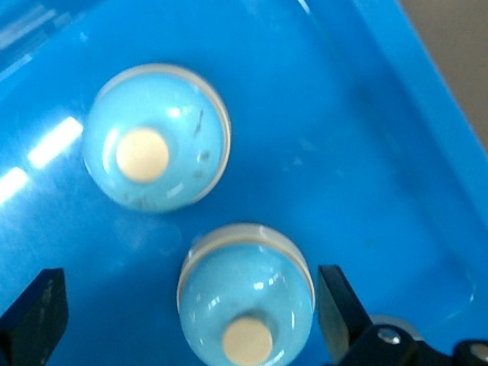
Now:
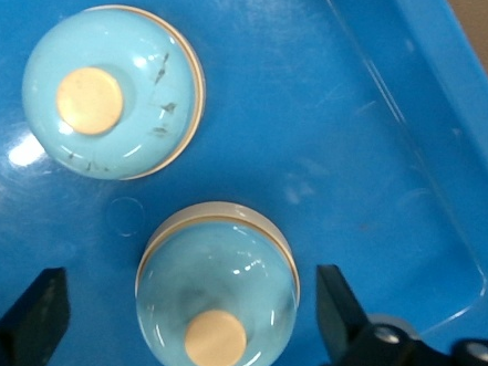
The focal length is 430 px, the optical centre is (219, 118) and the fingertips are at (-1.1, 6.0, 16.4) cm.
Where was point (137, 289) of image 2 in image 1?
[179, 299]
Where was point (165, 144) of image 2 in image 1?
[202, 183]
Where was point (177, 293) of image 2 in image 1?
[215, 304]
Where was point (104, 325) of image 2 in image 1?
[151, 330]
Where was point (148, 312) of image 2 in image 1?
[191, 319]
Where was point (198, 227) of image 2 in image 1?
[229, 248]
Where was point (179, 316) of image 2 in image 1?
[218, 323]
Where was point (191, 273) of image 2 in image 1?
[225, 287]
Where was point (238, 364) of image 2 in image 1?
[266, 360]
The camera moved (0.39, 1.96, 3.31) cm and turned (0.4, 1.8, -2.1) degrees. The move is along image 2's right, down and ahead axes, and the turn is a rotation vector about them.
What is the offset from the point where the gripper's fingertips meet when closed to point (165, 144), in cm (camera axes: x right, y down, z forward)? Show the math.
Same point in image 1: (202, 183)
Lens distortion: small
Corrected for the turn = (202, 183) rotated by (-0.4, -1.8, 2.1) degrees = (186, 185)
Disparity in y = 185 - 144 = 41 px
Pixels from centre = 185 - 118 = 67 px
Depth = (focal length * move down - pixels from centre * move ahead) / disparity = (430 * 1.96 - 67 * 3.31) / 41 = (842.8 - 221.77) / 41 = 621.03 / 41 = 15.1 cm
Right of the camera = (x - centre x) * depth / focal length = (165 - 219) * 15.1 / 430 = -1.9 cm
Down from the camera = (y - centre y) * depth / focal length = (144 - 118) * 15.1 / 430 = 0.9 cm
Offset = (right, down, depth) - fingertips = (-1.9, 0.9, 15.1) - (-1.1, 6.0, 16.4) = (-0.8, -5.1, -1.3) cm
Would the fingertips close on that exact spot? no
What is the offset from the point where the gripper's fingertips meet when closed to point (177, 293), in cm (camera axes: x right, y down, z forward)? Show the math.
Same point in image 1: (215, 304)
Lens distortion: small
Corrected for the turn = (215, 304) rotated by (-0.4, -1.8, 2.1) degrees = (195, 307)
Disparity in x = 195 - 177 = 18 px
Pixels from centre = 195 - 219 = -24 px
Depth = (focal length * move right - pixels from centre * move ahead) / disparity = (430 * 0.39 - (-24) * 3.31) / 18 = (167.7 - (-79.44)) / 18 = 247.14 / 18 = 13.7 cm
Right of the camera = (x - centre x) * depth / focal length = (177 - 219) * 13.7 / 430 = -1.3 cm
Down from the camera = (y - centre y) * depth / focal length = (293 - 118) * 13.7 / 430 = 5.6 cm
Offset = (right, down, depth) - fingertips = (-1.3, 5.6, 13.7) - (-1.1, 6.0, 16.4) = (-0.2, -0.4, -2.7) cm
Would the fingertips close on that exact spot? maybe
